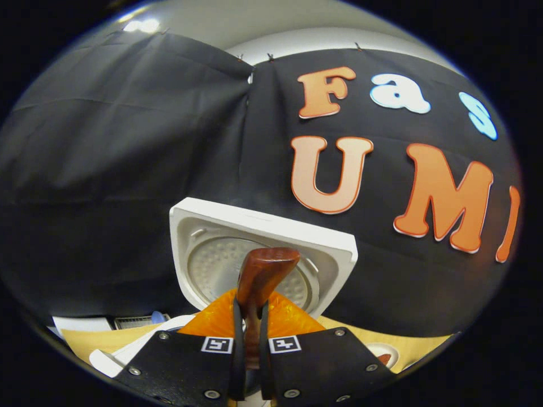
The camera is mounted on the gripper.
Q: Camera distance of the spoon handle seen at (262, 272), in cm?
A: Approximately 8.6 centimeters.
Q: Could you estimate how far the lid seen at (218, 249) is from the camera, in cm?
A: Depth: 21.4 centimeters.
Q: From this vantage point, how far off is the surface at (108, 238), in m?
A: Somewhere near 0.497 meters.
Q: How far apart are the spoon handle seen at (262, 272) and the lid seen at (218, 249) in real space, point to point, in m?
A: Estimated: 0.144 meters.
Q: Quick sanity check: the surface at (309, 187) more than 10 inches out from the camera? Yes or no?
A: Yes
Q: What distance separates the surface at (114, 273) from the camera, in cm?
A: Somewhere near 52.6 centimeters.
